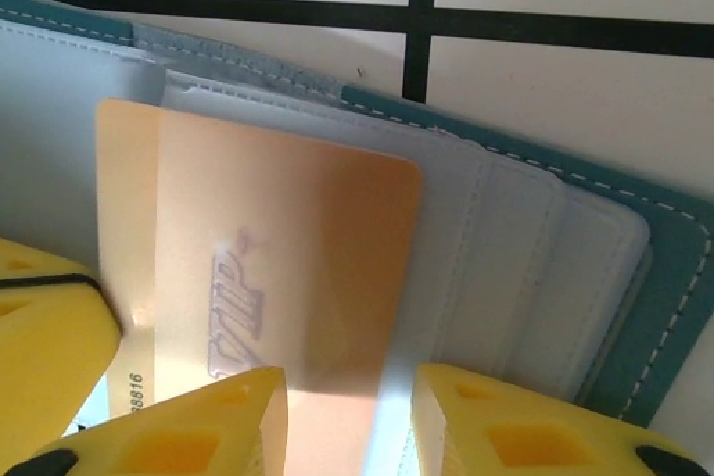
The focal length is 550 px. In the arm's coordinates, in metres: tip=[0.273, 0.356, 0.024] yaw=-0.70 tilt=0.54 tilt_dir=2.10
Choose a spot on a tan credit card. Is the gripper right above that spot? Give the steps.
Tan credit card: at (272, 261)
Going straight down, the gripper lands at: (357, 387)
Offset right in the image ≈ -0.014 m
Offset up in the image ≈ 0.022 m
Image right, in the arm's axes = (cos(yaw), sin(yaw)) = (cos(-0.70), sin(-0.70)) = (0.765, -0.644)
Image up, in the arm's axes = (-sin(yaw), cos(yaw)) = (0.644, 0.765)
Move = offset right · image right + offset up · image up = -0.014 · (0.765, -0.644) + 0.022 · (0.644, 0.765) = (0.003, 0.026) m
Goal = tip + move = (0.273, 0.356) + (0.003, 0.026) = (0.276, 0.382) m
Length of the move = √(0.003² + 0.026²) = 0.026 m
Lined up (within 0.02 m)? 0.026 ≥ 0.02, so no
